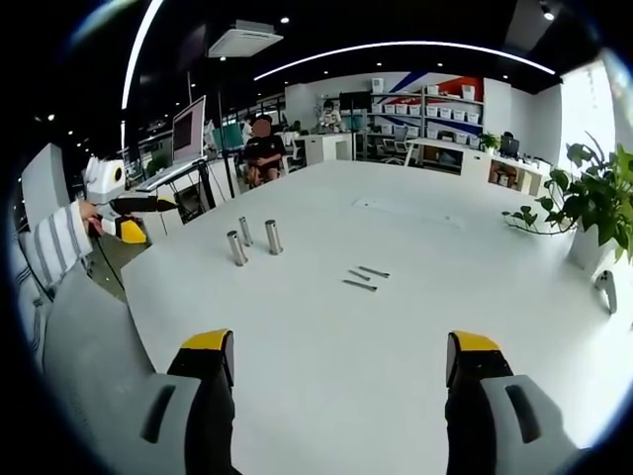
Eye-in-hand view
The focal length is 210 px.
Of the spot at pixel (x=360, y=386) and the spot at pixel (x=192, y=305), the camera is farther from the spot at pixel (x=192, y=305).
Of the spot at pixel (x=359, y=110) and the spot at pixel (x=220, y=337), the camera is farther from the spot at pixel (x=359, y=110).
Of the spot at pixel (x=229, y=324) and the spot at pixel (x=405, y=370), the camera is farther from the spot at pixel (x=229, y=324).
The vector from the spot at pixel (x=360, y=386) to the spot at pixel (x=405, y=370) has a length of 51 mm.
The spot at pixel (x=220, y=337) and the spot at pixel (x=359, y=110) sit about 5422 mm from each other.
